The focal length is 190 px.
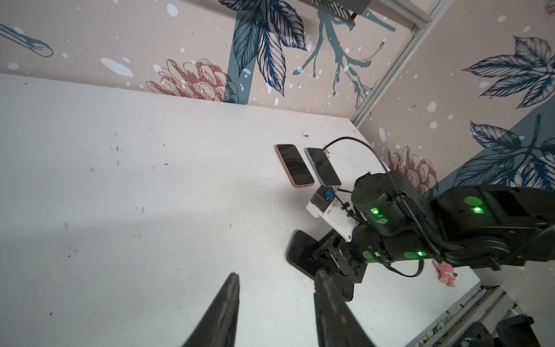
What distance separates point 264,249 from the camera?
0.39 meters

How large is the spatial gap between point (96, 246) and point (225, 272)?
19.8cm

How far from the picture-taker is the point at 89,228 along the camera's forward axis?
30.7 centimetres

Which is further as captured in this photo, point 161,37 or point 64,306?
point 161,37

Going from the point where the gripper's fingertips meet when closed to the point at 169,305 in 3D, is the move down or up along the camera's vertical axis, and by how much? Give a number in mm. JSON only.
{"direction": "down", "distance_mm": 134}

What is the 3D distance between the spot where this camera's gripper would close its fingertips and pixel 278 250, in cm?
32.0

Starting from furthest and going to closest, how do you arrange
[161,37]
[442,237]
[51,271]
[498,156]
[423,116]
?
[423,116]
[498,156]
[161,37]
[51,271]
[442,237]

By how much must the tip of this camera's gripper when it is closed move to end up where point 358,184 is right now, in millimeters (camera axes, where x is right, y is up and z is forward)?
(125, 30, 200)

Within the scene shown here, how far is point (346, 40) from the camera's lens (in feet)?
2.22

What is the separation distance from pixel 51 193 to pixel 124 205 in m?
0.10

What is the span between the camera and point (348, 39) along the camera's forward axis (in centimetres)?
67.6

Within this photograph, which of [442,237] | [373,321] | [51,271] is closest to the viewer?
[442,237]

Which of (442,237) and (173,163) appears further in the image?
(173,163)

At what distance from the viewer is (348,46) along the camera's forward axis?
69.6 cm

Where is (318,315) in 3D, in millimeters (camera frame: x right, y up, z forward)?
(18, -59, 84)

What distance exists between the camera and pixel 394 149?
82.2cm

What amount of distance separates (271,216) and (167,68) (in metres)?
0.48

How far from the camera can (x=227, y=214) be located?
405 mm

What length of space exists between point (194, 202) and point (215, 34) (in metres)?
0.43

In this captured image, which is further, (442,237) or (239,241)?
(239,241)

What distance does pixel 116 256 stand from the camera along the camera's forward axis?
0.30 m

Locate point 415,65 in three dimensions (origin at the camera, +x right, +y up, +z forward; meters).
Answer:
(0.529, 0.367, 0.741)

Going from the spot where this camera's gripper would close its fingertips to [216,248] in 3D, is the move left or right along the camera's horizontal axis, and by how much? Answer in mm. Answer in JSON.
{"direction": "left", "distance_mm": 109}

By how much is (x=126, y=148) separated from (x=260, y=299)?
1.294 ft

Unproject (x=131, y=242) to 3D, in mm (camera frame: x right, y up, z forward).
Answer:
(-234, -111, 315)

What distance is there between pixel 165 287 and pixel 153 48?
0.52 metres

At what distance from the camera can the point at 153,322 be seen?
0.27 m
